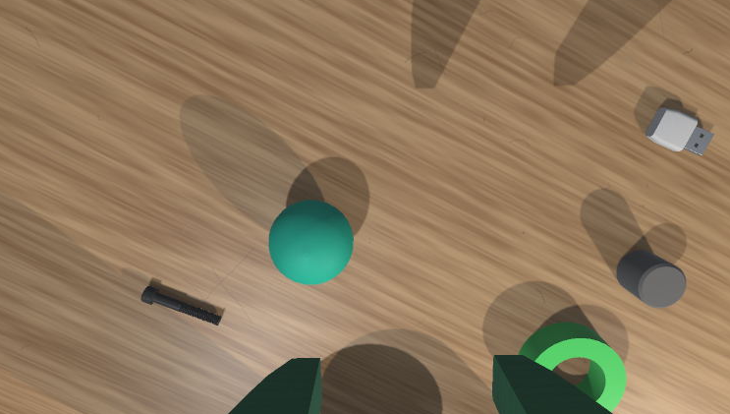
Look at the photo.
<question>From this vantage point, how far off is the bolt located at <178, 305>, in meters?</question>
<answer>0.266 m.</answer>
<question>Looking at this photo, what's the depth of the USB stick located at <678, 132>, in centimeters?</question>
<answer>24.2 cm.</answer>
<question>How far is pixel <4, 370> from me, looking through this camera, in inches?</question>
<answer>11.2 in.</answer>
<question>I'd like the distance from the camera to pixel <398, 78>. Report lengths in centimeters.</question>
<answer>24.6 cm.</answer>
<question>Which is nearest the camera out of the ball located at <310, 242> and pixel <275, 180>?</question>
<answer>The ball located at <310, 242>.</answer>
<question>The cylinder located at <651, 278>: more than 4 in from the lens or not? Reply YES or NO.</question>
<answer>YES.</answer>
